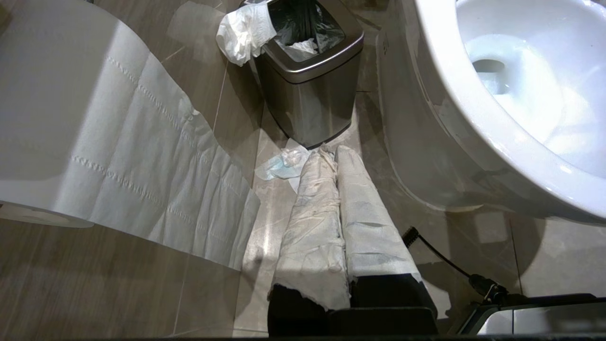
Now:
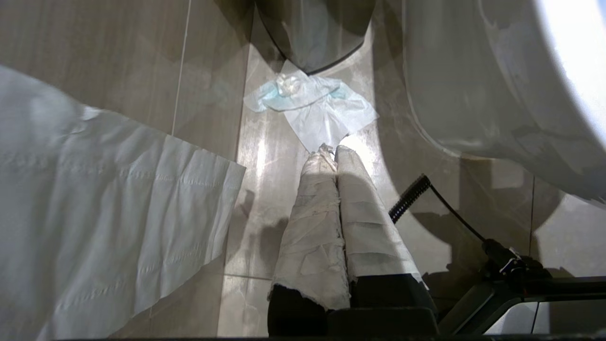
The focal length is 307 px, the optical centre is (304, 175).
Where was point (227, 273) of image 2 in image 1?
[236, 328]
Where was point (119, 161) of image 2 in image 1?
[198, 146]
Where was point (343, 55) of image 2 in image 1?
[335, 133]
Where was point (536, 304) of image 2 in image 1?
[513, 313]
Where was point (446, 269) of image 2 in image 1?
[445, 315]
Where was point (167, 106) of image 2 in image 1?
hidden
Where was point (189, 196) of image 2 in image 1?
[225, 194]
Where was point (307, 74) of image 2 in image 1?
[307, 148]
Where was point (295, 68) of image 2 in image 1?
[297, 144]
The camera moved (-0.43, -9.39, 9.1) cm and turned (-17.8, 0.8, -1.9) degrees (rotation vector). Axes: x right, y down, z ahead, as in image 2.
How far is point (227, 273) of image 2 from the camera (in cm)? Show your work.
Same point in image 1: (236, 328)
Lens distortion: small
Corrected for the turn = (236, 328) rotated by (17.8, -0.8, 1.9) degrees = (235, 220)
Shift in y = 220 - 273 = -53 px
Pixels from centre = 220 - 175 = 45 px
Depth = (focal length * move down - pixels from centre * move ahead) / shift = (307 * (-9.39) - 45 * 9.1) / (-53) = (-2882.73 - 409.5) / (-53) = -3292.23 / (-53) = 62.1 cm
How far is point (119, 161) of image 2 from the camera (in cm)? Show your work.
Same point in image 1: (198, 146)
Lens distortion: small
Corrected for the turn = (198, 146) rotated by (17.8, -0.8, 1.9) degrees = (187, 39)
Shift in y = 39 - 161 = -122 px
Pixels from centre = 39 - 175 = -136 px
Depth = (focal length * move down - pixels from centre * move ahead) / shift = (307 * (-9.39) - (-136) * 9.1) / (-122) = (-2882.73 - (-1237.6)) / (-122) = -1645.13 / (-122) = 13.5 cm
